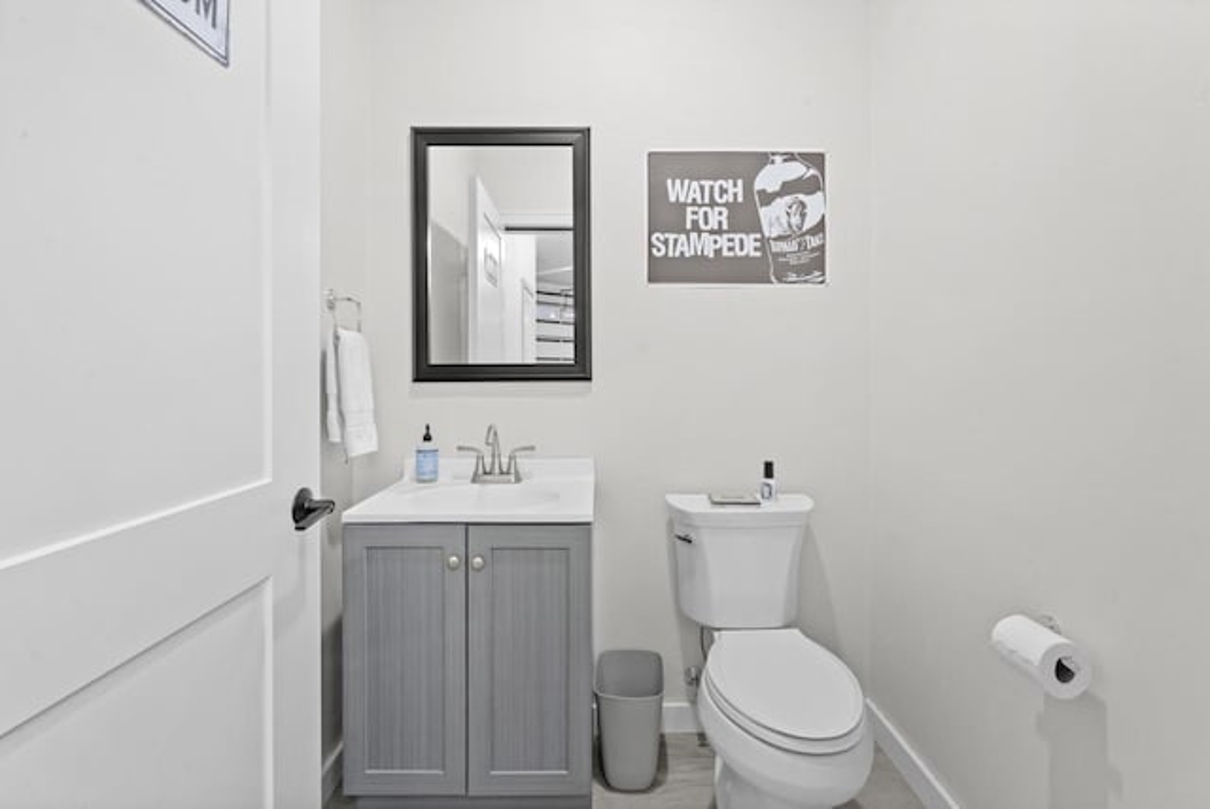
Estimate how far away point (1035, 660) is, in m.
1.13
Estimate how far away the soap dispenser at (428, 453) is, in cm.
198.6
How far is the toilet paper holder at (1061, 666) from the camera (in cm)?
113.0
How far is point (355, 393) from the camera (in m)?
1.78
